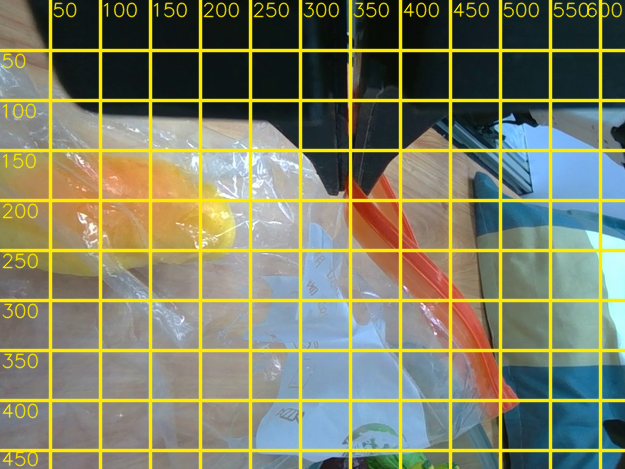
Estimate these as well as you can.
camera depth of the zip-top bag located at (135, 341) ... 25.5 cm
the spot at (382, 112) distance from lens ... 7.6 cm
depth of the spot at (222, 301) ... 30.1 cm
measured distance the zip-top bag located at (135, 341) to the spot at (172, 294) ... 3.6 cm
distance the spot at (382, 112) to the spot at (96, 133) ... 23.8 cm
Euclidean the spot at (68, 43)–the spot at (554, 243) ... 64.1 cm
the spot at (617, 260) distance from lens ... 56.7 cm
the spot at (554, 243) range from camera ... 56.2 cm
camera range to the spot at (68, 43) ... 3.2 cm
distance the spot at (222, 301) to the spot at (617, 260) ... 57.0 cm
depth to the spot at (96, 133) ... 26.4 cm
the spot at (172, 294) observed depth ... 27.8 cm
